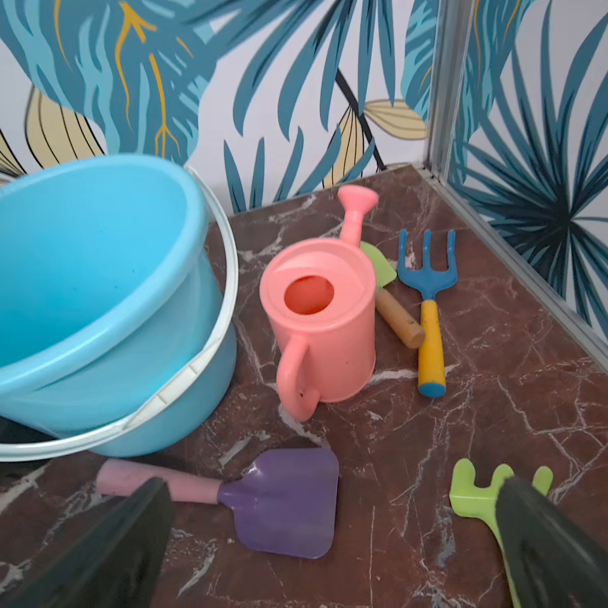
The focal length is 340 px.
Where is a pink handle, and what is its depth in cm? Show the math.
Position in the image: (123, 476)
Opposite edges: (98, 475), (218, 488)
Size in the image = √((218 - 98)² + (488 - 475)²) = 121 px
Physical size ≈ 9.9 cm
Distance from the camera = focal length × physical size / size in the image = 340 × 9.9 / 121 = 27.8 cm
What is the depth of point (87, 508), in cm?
30.2
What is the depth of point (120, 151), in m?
0.465
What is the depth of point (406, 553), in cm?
26.3
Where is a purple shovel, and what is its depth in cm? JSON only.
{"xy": [281, 499], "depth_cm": 28.2}
